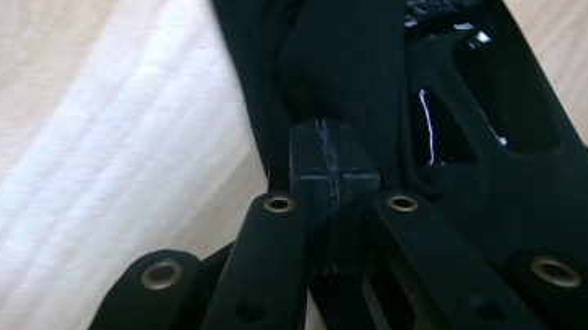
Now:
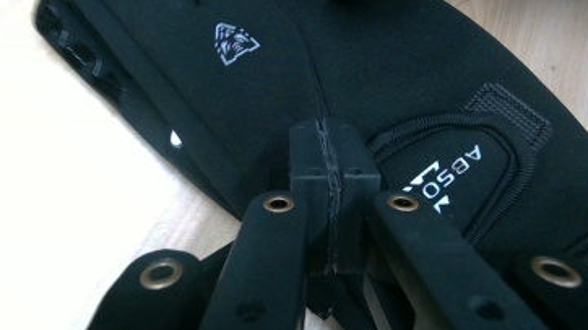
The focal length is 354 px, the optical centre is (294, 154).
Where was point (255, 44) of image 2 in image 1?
out of view
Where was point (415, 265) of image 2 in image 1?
on the gripper
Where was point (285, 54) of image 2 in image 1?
out of view
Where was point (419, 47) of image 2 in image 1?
out of view
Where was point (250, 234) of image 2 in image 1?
on the gripper
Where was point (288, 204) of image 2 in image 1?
on the gripper
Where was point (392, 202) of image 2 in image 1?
on the gripper
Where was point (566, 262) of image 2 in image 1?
on the gripper
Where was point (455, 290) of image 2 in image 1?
on the gripper
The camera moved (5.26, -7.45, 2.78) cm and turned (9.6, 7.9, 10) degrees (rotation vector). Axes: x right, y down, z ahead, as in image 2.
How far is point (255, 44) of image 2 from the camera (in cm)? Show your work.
In image 1: out of view, so can't triangulate
Depth by eye ≈ 11.6 cm
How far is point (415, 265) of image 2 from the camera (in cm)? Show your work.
In image 1: it moves with the camera, so can't triangulate
Depth by eye ≈ 5.8 cm
